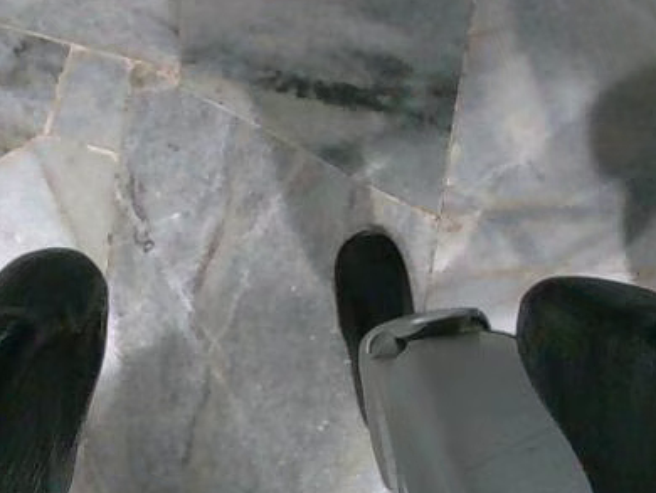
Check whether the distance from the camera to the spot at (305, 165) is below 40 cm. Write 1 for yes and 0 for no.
0
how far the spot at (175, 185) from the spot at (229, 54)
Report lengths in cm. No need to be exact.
13
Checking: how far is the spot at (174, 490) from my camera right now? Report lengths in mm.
641
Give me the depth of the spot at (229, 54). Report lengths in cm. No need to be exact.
62
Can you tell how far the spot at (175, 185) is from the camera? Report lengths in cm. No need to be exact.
63
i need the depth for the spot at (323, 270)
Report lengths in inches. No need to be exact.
25
